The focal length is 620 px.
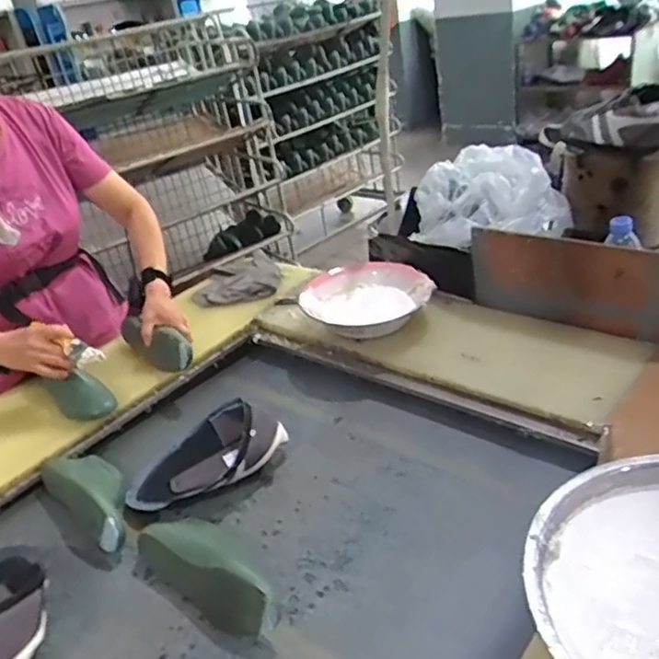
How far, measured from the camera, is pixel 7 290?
3.953ft

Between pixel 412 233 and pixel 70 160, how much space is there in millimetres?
722

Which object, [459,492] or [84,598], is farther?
[459,492]

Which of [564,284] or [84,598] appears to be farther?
[564,284]

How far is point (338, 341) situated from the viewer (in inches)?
47.42

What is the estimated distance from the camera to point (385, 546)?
0.835 metres

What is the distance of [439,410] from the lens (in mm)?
1053

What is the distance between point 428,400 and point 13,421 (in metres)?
0.755

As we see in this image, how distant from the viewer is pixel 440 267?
1389 mm

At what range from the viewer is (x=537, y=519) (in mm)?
636

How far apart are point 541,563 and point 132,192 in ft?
3.548

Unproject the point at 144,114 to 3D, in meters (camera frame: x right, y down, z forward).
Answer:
(-0.735, -0.856, 2.454)

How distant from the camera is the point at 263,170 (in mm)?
2739

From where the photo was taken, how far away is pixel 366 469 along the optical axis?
3.208 ft

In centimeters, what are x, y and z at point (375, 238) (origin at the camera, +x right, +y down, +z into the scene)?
(10.9, -21.3, 145.0)

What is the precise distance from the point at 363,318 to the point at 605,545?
30.83 inches

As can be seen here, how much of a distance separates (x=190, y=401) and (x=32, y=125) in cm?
62.3

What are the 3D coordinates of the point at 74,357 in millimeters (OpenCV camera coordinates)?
(-445, 49, 1075)

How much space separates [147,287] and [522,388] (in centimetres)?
75.2

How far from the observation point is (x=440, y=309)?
48.76 inches

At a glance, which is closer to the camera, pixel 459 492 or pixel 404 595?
pixel 404 595

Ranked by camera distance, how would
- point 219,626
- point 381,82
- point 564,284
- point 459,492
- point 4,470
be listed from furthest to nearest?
point 381,82 → point 564,284 → point 4,470 → point 459,492 → point 219,626

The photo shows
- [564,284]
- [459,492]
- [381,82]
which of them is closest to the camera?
[459,492]
